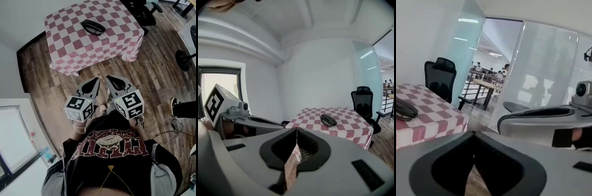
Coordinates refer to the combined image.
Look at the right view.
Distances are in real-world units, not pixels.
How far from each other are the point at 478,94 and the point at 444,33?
221.8 centimetres

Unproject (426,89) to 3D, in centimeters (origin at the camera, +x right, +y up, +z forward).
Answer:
(-58.6, 5.6, 87.8)

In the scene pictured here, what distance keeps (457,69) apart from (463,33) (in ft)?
2.445

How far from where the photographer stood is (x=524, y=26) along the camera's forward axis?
2021 millimetres

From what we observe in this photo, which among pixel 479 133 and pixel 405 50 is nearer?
pixel 479 133

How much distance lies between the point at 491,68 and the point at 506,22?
4.631 feet

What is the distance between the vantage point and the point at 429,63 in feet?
4.155

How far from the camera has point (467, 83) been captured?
3247 mm

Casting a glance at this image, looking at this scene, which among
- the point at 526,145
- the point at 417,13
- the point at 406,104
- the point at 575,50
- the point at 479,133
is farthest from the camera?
the point at 575,50

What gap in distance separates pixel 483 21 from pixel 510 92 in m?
1.728

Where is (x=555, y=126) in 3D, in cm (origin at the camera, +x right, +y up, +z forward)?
(5.5, -2.6, 9.9)

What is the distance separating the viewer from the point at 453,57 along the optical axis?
1895 mm

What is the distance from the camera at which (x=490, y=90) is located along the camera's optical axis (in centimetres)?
327.1

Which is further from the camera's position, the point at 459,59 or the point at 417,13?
the point at 459,59

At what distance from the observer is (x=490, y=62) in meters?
3.347

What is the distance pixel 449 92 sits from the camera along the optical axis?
1.572 metres

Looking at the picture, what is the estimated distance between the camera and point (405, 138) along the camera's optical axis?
1.189 ft
